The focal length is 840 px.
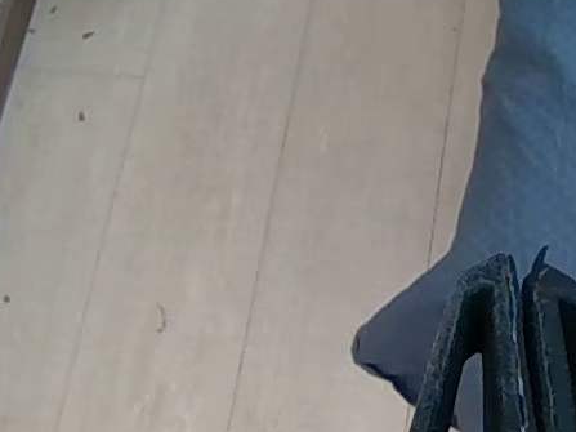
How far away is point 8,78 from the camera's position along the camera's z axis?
975mm

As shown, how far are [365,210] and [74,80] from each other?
1.161ft

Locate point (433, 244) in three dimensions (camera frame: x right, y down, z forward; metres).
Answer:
(0.148, 0.029, 0.846)

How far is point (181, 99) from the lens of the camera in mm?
951

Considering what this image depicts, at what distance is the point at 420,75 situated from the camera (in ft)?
2.973

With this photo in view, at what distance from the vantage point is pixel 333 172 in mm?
889

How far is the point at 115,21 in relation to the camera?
100.1 cm

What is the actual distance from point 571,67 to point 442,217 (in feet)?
1.520

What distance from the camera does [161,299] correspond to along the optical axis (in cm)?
88.2

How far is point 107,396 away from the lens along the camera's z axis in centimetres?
86.5

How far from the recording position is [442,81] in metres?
0.899

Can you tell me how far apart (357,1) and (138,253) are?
36.2 cm

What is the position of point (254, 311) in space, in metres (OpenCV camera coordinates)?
(-0.032, 0.097, 0.858)

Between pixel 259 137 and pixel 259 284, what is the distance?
6.31 inches

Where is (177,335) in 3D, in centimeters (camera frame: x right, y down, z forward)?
(-10.9, 12.2, 86.7)

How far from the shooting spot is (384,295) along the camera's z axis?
842 millimetres

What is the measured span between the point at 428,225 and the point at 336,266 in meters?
0.102
